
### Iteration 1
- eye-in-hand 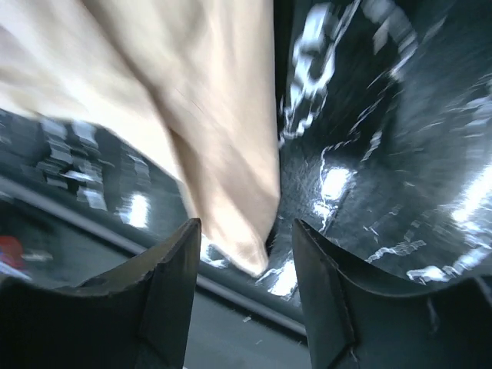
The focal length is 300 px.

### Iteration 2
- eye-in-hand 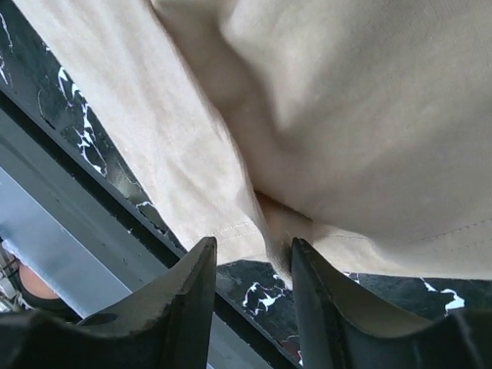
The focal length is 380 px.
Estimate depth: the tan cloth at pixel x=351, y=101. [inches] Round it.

5 inches

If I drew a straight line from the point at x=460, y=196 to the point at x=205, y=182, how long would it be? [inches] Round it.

4 inches

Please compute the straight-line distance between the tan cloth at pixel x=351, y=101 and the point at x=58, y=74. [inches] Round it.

7 inches

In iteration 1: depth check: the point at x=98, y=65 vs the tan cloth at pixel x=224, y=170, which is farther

the tan cloth at pixel x=224, y=170

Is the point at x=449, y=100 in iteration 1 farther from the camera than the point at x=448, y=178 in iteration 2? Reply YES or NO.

YES

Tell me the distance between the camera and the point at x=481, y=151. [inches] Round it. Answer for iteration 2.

4 inches

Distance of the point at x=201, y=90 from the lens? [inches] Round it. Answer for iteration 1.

7 inches

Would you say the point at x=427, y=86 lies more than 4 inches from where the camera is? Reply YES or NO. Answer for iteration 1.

YES

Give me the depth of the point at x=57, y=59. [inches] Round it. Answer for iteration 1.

6 inches

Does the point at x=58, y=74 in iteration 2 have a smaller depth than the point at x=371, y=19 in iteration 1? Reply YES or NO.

NO

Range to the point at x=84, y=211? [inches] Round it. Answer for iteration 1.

11 inches

